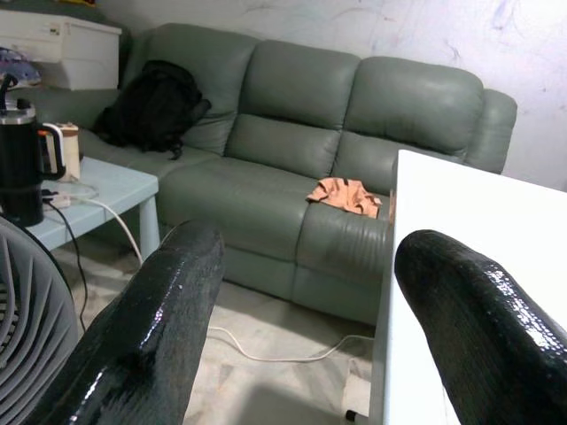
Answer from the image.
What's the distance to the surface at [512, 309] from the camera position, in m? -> 0.063 meters
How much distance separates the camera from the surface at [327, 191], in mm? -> 1274 millimeters
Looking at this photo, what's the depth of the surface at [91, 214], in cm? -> 93.1 centimeters
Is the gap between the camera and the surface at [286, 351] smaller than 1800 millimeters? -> yes
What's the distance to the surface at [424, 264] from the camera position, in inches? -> 3.5 inches
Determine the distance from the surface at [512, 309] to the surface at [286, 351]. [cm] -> 122.1 centimeters
